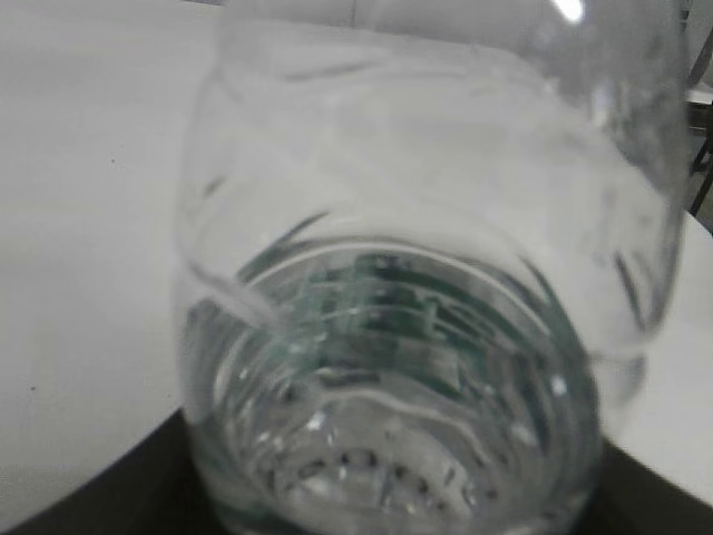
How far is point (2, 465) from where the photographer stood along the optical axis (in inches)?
5.28

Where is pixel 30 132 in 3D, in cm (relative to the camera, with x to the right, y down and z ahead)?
(-15.5, -5.6, 26.3)

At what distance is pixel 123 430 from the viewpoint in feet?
0.477

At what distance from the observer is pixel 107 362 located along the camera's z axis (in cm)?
16.2

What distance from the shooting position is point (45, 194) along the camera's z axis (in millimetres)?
225

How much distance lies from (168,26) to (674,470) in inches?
16.14

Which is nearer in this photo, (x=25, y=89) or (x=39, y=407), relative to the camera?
(x=39, y=407)

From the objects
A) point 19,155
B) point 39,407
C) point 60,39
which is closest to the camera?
point 39,407

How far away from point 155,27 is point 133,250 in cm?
26.5

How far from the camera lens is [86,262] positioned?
0.195m

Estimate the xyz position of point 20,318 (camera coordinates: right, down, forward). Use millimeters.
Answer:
(-104, 21, 171)

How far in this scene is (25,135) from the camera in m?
0.260

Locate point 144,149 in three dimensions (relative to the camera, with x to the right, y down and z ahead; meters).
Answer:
(-0.101, -0.047, 0.263)

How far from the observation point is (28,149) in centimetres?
25.0

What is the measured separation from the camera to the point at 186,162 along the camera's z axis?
0.257 m

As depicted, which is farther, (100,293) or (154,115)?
(154,115)

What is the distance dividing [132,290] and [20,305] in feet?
0.107

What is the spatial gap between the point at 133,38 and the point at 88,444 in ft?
1.046

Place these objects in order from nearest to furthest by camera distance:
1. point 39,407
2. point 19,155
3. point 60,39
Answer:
point 39,407
point 19,155
point 60,39

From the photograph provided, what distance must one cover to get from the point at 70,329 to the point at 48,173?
9.8 cm

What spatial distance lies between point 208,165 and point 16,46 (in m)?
0.190

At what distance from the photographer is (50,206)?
0.219m

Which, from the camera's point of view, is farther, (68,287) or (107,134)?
(107,134)
